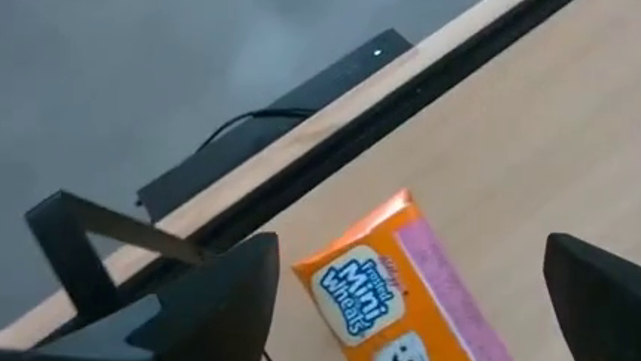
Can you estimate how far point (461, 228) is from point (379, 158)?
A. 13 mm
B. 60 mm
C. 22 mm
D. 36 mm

B

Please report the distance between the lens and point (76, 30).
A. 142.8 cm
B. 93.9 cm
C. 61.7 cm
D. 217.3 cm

A

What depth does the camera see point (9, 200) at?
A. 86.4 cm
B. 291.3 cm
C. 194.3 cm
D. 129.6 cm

D

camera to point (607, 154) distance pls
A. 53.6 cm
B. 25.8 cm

B

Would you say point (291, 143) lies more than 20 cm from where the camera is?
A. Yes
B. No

A

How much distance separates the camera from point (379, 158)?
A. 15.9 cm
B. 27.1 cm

B

